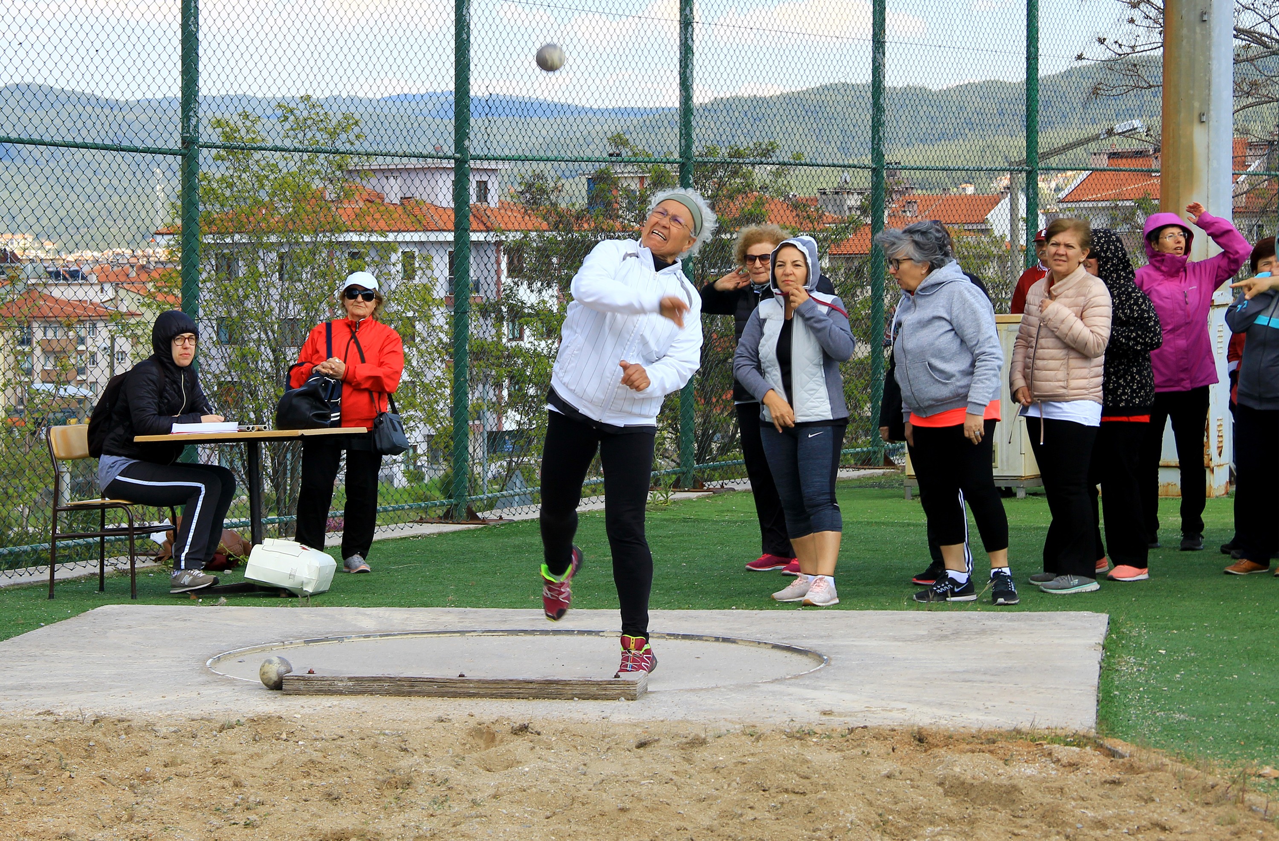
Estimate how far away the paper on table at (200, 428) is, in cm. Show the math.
Edge pixels: (171, 429), (238, 426)
Real size ≈ 34.4 cm
Size in pixels = √((238 - 171)² + (429 - 426)²) = 67 px
Focal length ≈ 2890 px
Distance from the camera = focal length · real size / size in pixels = 2890 · 34.4 / 67 = 1483.8 cm
